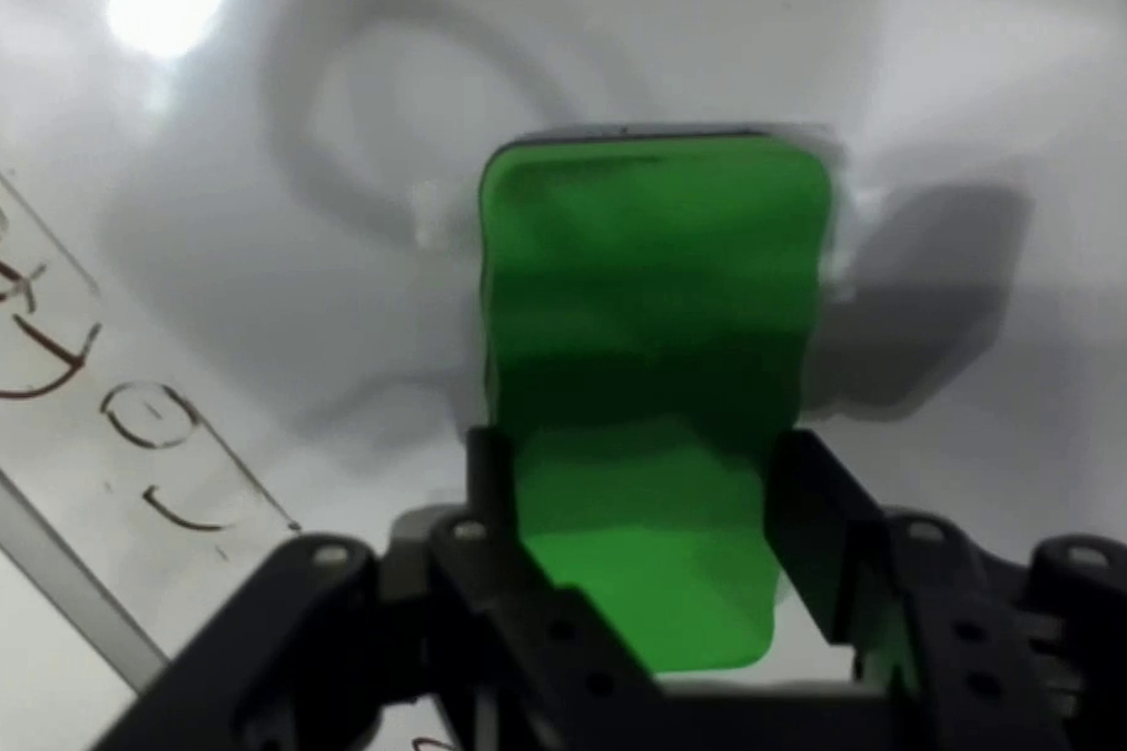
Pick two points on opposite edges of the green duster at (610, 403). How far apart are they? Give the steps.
Physical span ≈ 5.6 cm
Endpoints: (488, 403), (799, 403)
Apparent span = 799 - 488 = 311 px
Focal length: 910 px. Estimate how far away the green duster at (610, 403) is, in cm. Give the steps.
Depth = focal length * physical span / apparent span = 910 * 5.6 / 311 = 16.4 cm
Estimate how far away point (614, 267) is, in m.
0.153
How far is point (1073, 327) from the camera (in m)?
0.168
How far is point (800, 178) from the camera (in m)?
0.148
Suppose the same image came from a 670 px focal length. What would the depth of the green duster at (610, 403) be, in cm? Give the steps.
Depth = focal length * physical span / apparent span = 670 * 5.6 / 311 = 12.1 cm
